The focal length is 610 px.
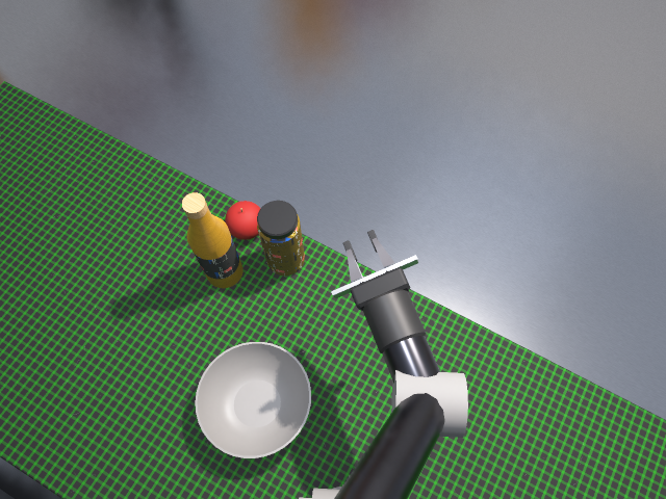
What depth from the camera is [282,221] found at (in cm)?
87.8

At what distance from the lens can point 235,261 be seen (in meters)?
0.951

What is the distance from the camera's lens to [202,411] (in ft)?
2.892

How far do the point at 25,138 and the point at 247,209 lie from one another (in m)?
0.459

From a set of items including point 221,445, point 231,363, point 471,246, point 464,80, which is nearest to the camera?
point 221,445

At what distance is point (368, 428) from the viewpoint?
90.4cm

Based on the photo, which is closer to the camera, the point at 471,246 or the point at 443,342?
the point at 443,342

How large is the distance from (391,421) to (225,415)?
14.60 inches

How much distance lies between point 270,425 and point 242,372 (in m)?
0.089

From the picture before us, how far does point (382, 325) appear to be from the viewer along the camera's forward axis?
698 millimetres

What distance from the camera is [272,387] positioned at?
92.7 centimetres

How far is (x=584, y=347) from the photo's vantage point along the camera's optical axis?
1.569 m

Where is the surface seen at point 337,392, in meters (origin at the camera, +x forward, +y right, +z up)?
(0.927, 0.007, -0.216)

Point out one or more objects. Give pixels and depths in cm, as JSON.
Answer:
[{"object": "bowl", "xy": [253, 399], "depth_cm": 92.0}, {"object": "bottle", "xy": [211, 243], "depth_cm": 86.3}, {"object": "jar", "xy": [281, 237], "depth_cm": 87.8}]

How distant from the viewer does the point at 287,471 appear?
0.881 metres

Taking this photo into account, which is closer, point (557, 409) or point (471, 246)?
point (557, 409)

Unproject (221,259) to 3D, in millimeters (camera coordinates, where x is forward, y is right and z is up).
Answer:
(904, -164, -15)

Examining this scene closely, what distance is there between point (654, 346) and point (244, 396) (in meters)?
1.158
